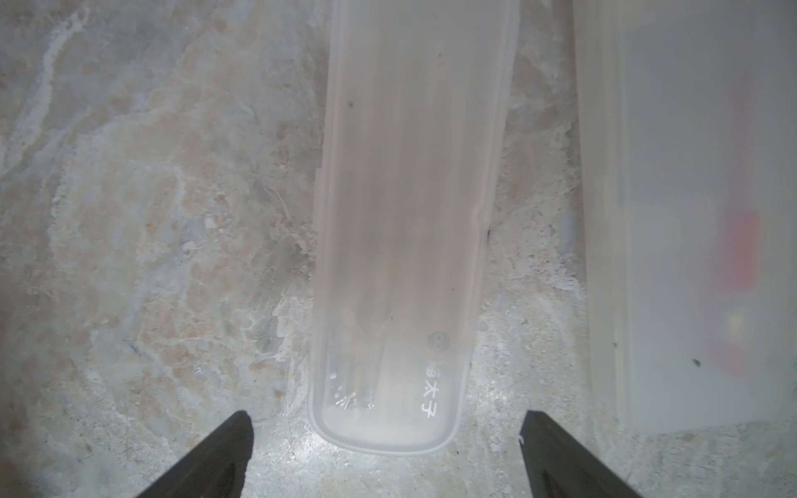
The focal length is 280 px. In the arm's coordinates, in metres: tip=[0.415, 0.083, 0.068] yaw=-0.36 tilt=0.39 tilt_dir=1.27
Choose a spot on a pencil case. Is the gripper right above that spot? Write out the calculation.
Pencil case: pixel (401, 224)
Spot straight below the gripper: (391, 356)
Offset right in the picture ≈ 0.004 m
Offset up in the picture ≈ 0.064 m
Picture right, in the arm's axes = (cos(yaw), sin(yaw)) = (cos(-0.36), sin(-0.36)) = (0.936, -0.352)
Picture up, in the arm's axes = (-sin(yaw), cos(yaw)) = (0.352, 0.936)
Move = offset right × picture right + offset up × picture up = 0.004 × (0.936, -0.352) + 0.064 × (0.352, 0.936) = (0.026, 0.058) m
Goal = tip + move = (0.415, 0.083) + (0.026, 0.058) = (0.441, 0.141) m
Length of the move = √(0.026² + 0.058²) = 0.064 m
Lined up (within 0.02 m)? 0.064 ≥ 0.02, so no
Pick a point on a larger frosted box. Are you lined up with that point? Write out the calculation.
Larger frosted box: pixel (690, 216)
Spot straight below the gripper: (391, 356)
Offset right in the picture ≈ 0.132 m
Offset up in the picture ≈ 0.068 m
Picture right, in the arm's axes = (cos(yaw), sin(yaw)) = (cos(-0.36), sin(-0.36)) = (0.936, -0.352)
Picture up, in the arm's axes = (-sin(yaw), cos(yaw)) = (0.352, 0.936)
Move = offset right × picture right + offset up × picture up = 0.132 × (0.936, -0.352) + 0.068 × (0.352, 0.936) = (0.147, 0.017) m
Goal = tip + move = (0.415, 0.083) + (0.147, 0.017) = (0.562, 0.100) m
Length of the move = √(0.147² + 0.017²) = 0.148 m
Lined up (within 0.02 m)? 0.148 ≥ 0.02, so no
